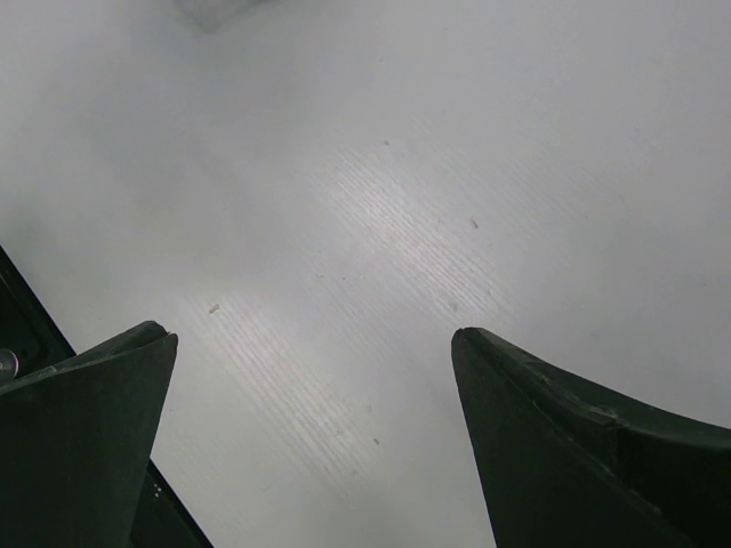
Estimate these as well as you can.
Operator: If you stretched a string from point column 689, row 335 straight to point column 202, row 226, how long would it be?
Robot: Approx. 36 cm
Operator: If you stretched a string from point column 629, row 255 straight to point column 514, row 167, how long would it be?
Robot: Approx. 10 cm
Operator: If you stretched a string from point column 19, row 484 straight to point column 497, row 403, how long would it be?
Robot: Approx. 9 cm
Operator: From where this photo was taken, how far away is point column 514, row 167?
Robot: Approx. 37 cm
